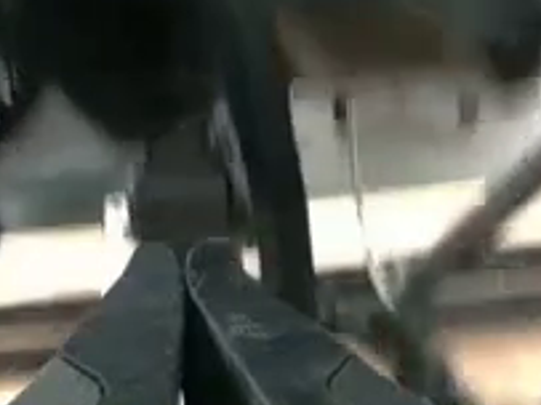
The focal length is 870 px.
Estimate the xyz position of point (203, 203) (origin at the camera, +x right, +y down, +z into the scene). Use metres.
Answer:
(-0.047, 0.000, 0.584)

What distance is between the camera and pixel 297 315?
0.086 meters

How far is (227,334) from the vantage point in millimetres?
82

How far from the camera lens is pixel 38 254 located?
0.786 m

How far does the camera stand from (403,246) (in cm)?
74.5

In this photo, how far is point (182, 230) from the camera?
23.26 inches

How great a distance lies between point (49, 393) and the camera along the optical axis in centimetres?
6.6

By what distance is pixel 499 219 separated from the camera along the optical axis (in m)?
0.640

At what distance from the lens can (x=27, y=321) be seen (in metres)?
0.698

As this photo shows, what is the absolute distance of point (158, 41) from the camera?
0.421 feet

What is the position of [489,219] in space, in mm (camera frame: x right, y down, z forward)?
(147, 10, 641)
